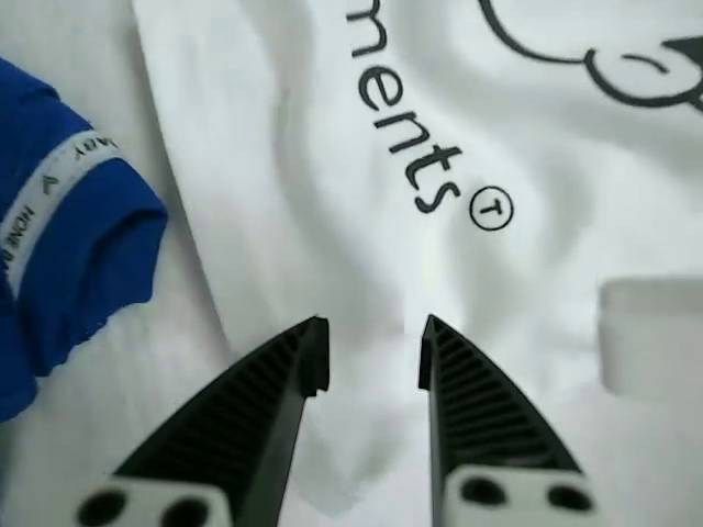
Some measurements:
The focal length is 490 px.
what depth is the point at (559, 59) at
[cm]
14.3 cm

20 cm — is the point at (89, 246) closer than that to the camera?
Yes

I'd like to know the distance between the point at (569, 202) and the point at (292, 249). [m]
0.087 m

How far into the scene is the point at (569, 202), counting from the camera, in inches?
6.0 in

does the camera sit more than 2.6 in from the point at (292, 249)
Yes

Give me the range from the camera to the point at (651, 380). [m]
0.163 m

